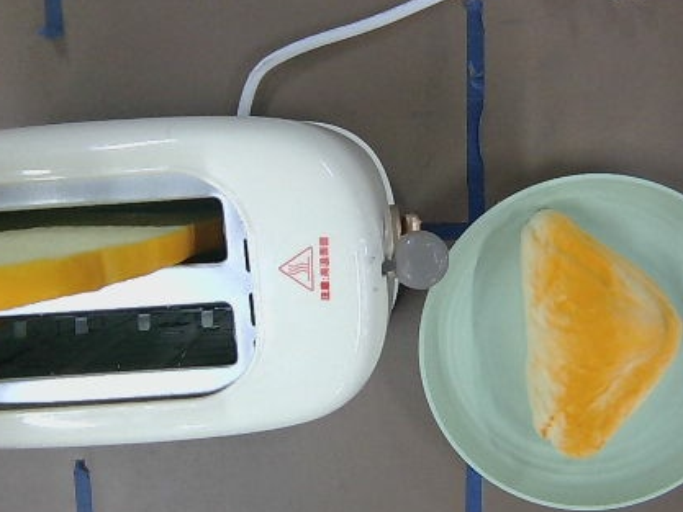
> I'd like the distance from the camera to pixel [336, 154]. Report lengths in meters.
0.294
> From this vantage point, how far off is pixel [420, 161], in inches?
17.3
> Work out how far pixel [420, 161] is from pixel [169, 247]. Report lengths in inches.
7.5
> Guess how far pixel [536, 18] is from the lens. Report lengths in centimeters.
42.2
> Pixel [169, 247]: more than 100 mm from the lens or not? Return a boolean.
true
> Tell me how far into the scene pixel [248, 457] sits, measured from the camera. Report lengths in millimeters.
473
